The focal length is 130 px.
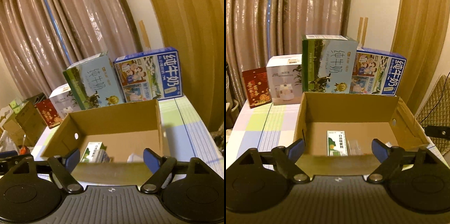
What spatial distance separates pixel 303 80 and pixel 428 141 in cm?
46.6

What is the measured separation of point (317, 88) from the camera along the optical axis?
511 mm

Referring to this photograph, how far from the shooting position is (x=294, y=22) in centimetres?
100.4

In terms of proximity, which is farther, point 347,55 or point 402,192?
point 347,55

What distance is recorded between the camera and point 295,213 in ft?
0.120

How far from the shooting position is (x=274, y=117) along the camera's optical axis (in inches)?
18.09

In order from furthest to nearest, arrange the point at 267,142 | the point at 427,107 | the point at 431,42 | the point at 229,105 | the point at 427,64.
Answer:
the point at 229,105
the point at 427,107
the point at 427,64
the point at 431,42
the point at 267,142

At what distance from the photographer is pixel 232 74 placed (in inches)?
41.09

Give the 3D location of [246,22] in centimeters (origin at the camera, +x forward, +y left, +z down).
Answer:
(80.9, 92.8, -89.7)

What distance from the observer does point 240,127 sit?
1.276ft

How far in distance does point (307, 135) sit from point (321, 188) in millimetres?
378

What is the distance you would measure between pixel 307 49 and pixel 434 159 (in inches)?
17.43

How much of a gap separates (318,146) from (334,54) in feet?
1.051

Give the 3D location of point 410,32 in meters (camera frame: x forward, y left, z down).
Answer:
(0.532, -0.405, -0.443)

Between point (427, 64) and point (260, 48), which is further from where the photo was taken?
point (260, 48)

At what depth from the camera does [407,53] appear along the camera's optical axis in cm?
62.1

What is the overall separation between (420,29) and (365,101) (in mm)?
610

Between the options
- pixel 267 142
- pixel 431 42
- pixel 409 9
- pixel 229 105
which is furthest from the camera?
pixel 229 105

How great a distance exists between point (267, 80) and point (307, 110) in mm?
200

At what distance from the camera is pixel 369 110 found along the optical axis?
0.445 meters

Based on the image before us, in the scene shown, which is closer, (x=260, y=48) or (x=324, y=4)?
(x=324, y=4)

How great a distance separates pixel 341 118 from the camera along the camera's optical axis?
1.514 feet

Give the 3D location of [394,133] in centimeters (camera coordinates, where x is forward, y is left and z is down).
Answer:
(45.5, -21.5, 8.2)
